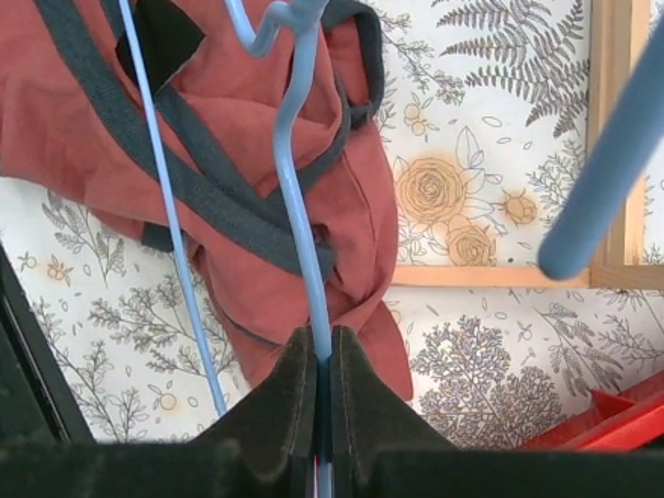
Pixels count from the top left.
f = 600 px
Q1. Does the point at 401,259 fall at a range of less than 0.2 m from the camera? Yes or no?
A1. No.

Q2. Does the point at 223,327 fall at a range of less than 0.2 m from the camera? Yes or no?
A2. No.

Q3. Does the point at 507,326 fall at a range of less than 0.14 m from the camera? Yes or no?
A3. No.

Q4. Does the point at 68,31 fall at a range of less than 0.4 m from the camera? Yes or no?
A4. Yes.

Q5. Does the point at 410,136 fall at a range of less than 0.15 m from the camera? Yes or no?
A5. No.

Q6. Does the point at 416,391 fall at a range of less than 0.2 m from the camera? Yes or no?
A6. No.

